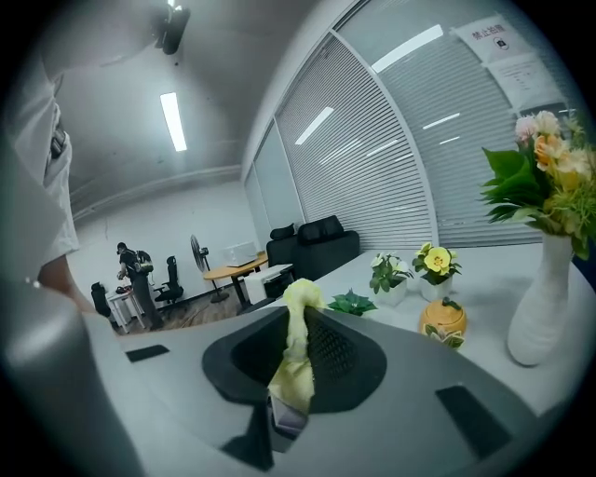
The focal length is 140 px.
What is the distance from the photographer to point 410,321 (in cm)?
25.0

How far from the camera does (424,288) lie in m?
0.290

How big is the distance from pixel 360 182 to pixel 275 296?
1.043m

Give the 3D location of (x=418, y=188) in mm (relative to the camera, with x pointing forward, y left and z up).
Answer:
(547, -601, 241)

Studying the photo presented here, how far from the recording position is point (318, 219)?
129.5 centimetres

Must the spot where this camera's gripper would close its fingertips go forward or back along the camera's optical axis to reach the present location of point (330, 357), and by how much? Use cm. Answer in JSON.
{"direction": "back", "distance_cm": 3.5}

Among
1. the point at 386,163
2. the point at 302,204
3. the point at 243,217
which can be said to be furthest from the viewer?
the point at 243,217

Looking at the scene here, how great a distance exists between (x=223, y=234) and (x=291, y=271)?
2.579 metres

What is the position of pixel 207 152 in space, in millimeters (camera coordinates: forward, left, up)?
(2338, 1840, 1747)

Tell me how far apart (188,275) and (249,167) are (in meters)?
2.655

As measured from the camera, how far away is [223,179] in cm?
311.4

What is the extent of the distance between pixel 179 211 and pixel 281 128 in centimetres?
285.0

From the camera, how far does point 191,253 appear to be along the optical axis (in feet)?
8.774

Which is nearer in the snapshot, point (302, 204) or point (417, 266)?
point (417, 266)

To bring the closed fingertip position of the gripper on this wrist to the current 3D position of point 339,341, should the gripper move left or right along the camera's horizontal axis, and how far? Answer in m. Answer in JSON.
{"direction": "right", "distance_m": 0.031}

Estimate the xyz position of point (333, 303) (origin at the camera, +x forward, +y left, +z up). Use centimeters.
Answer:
(32.3, -9.1, -16.3)

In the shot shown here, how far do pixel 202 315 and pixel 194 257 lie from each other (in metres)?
1.346

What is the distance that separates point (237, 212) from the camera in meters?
3.222

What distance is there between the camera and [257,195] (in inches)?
102.04

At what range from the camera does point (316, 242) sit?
106.9 cm

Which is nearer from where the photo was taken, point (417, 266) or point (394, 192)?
point (417, 266)

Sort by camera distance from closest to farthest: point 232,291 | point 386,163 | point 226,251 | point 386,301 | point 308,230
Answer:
point 386,301 → point 386,163 → point 308,230 → point 226,251 → point 232,291

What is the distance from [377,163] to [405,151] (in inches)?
6.79

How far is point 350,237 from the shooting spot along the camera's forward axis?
36.07 inches

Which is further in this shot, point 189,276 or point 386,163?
point 189,276

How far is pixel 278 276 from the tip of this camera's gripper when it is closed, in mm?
1034

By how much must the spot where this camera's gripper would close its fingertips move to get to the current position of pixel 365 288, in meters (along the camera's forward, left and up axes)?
(0.360, -0.257, -0.133)
